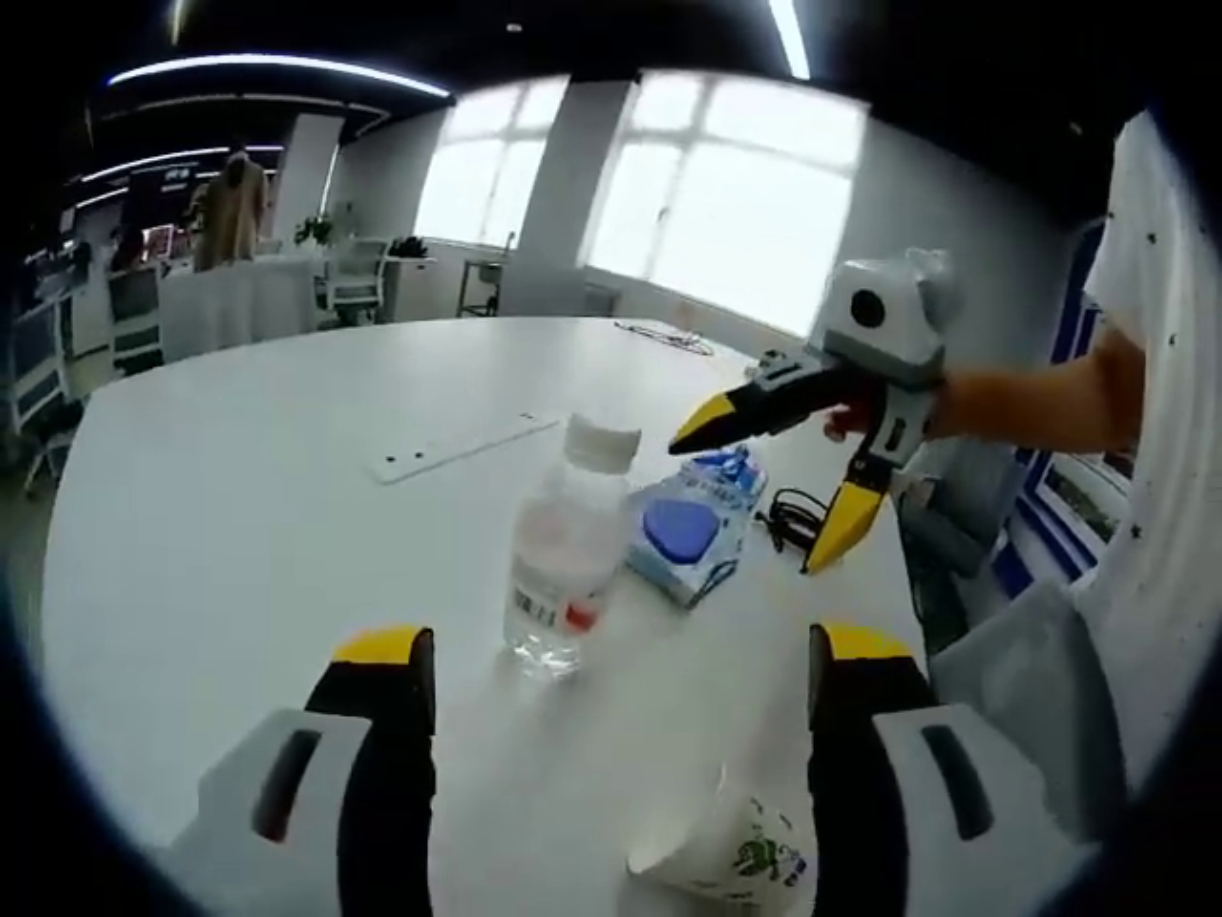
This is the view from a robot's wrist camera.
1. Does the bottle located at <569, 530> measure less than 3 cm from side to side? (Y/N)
N
